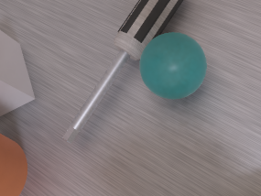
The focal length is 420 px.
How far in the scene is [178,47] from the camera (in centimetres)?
25.6

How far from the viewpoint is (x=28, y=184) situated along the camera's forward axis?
1.013 ft

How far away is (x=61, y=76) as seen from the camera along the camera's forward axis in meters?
0.325

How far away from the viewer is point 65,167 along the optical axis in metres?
0.303

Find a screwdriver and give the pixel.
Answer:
(136,37)

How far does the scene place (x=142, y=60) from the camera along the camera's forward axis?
26.7 cm

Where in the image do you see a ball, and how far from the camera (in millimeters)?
(173, 65), 253 millimeters

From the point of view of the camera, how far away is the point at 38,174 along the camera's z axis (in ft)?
1.011

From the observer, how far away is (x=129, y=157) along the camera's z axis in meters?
0.290
